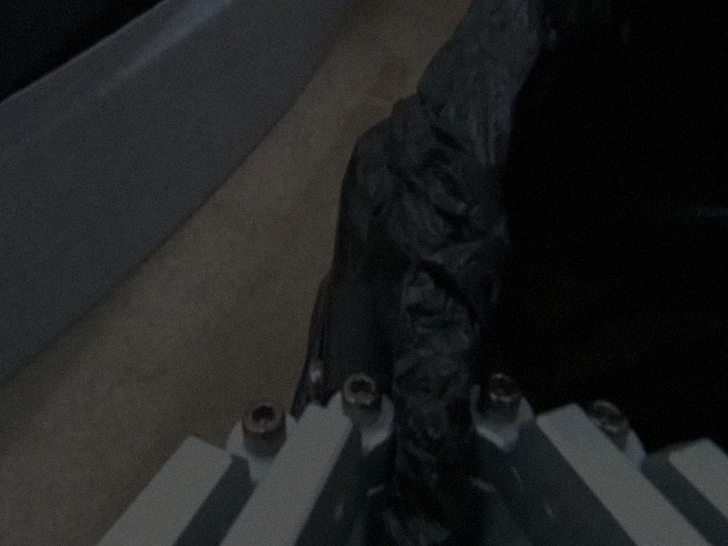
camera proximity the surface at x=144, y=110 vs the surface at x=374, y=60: The surface at x=144, y=110.
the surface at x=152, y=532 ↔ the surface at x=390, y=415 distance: 4.7 centimeters.
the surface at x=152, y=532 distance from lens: 6.9 centimeters.
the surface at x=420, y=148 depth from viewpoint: 11.8 centimeters.
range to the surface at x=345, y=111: 71.7 centimeters.
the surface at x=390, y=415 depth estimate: 9.9 centimeters.
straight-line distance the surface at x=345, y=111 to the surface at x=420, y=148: 61.9 centimeters.
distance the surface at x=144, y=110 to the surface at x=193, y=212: 13.2 centimeters.
